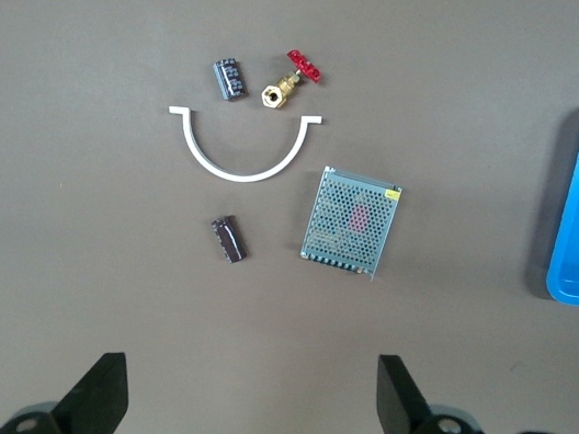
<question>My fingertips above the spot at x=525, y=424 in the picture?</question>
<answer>Yes.</answer>
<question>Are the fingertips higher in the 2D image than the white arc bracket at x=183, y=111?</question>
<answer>No.</answer>
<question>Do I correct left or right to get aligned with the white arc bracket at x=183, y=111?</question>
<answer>Left.</answer>
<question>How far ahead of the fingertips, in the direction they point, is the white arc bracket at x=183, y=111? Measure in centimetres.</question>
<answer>40 cm.</answer>
